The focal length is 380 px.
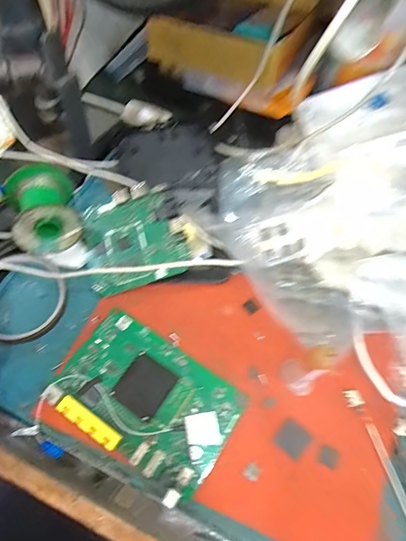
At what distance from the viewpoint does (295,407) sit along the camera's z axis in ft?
1.08

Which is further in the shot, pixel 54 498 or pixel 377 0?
pixel 54 498

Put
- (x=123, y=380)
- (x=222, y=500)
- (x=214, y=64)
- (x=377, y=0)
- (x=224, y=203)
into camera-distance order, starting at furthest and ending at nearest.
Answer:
1. (x=214, y=64)
2. (x=224, y=203)
3. (x=123, y=380)
4. (x=222, y=500)
5. (x=377, y=0)

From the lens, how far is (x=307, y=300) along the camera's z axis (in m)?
0.35

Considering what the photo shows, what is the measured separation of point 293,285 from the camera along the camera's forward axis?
1.149 ft

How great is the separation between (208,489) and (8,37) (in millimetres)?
404

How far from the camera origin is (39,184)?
38.2 centimetres

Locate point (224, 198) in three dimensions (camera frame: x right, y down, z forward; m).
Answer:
(0.020, -0.068, 0.363)

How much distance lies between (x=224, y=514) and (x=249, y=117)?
392 millimetres

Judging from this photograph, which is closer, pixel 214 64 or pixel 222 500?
pixel 222 500

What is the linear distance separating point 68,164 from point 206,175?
14.9 cm

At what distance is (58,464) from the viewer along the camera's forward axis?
1.294ft

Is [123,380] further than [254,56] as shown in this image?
No

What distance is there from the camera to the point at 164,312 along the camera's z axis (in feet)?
1.18

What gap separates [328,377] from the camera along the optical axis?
0.34m

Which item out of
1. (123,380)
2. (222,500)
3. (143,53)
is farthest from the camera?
(143,53)

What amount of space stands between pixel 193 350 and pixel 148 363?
0.04 metres

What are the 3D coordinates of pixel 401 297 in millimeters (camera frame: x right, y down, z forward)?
(177, 24, 343)

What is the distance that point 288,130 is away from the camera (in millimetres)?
473

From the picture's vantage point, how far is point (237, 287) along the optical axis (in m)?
0.38

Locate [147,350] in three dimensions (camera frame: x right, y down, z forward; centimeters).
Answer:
(-5.0, 7.2, 34.4)

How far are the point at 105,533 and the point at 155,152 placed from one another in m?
0.38

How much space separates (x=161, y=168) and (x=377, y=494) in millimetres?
376
